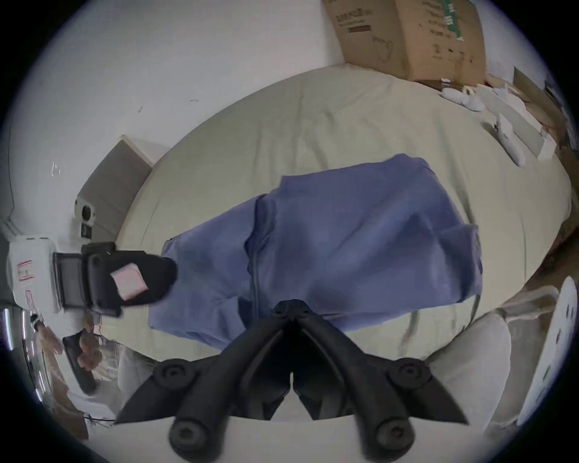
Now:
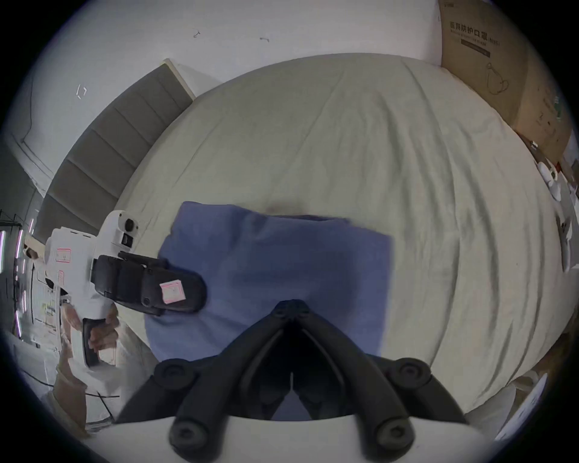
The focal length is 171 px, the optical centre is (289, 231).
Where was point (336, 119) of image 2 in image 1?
[225, 159]
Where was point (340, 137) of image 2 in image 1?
[224, 172]
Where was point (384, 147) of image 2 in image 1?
[248, 165]
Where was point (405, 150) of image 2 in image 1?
[261, 159]
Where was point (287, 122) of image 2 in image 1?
[199, 173]
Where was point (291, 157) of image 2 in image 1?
[197, 197]
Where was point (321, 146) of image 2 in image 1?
[212, 182]
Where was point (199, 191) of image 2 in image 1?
[155, 236]
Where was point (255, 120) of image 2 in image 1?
[184, 178]
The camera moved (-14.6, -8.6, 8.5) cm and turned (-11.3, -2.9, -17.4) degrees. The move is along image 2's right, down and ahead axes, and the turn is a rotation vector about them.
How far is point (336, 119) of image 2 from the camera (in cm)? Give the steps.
Match in image 1: (225, 159)
Lens distortion: too large to triangulate
Depth ≈ 24.4 cm
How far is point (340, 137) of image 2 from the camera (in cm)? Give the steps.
Match in image 1: (224, 172)
Lens distortion: too large to triangulate
Depth ≈ 22.3 cm
